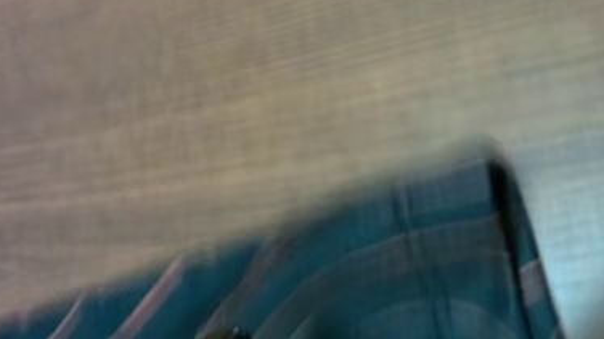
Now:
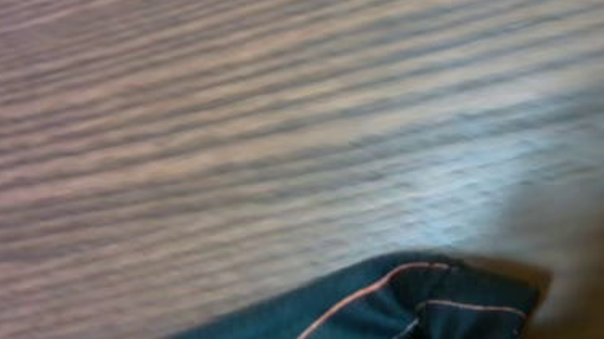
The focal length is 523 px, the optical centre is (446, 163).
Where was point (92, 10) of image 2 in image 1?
[249, 50]
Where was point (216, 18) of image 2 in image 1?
[349, 57]
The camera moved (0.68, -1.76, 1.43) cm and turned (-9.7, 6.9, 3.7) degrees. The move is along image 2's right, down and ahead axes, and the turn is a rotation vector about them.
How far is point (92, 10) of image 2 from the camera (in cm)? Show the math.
In image 1: (249, 50)
Lens distortion: small
With the camera's turn undone = (249, 50) rotated by (9.7, -6.9, -3.7) degrees = (149, -40)
Shift in x = 149 - 92 = 57 px
Pixels from centre = 149 - 446 = -297 px
Depth = (focal length × move right - pixels from centre × move ahead) / shift = (523 × 0.68 - (-297) × 1.43) / 57 = (355.64 - (-424.71)) / 57 = 780.35 / 57 = 13.7 cm
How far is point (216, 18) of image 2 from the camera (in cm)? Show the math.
In image 1: (349, 57)
Lens distortion: small
With the camera's turn undone = (349, 57) rotated by (9.7, -6.9, -3.7) degrees = (265, -35)
Shift in y = -35 - 18 = -53 px
Pixels from centre = -35 - 163 = -198 px
Depth = (focal length × move down - pixels from centre × move ahead) / shift = (523 × (-1.76) - (-198) × 1.43) / (-53) = (-920.48 - (-283.14)) / (-53) = -637.34 / (-53) = 12.0 cm
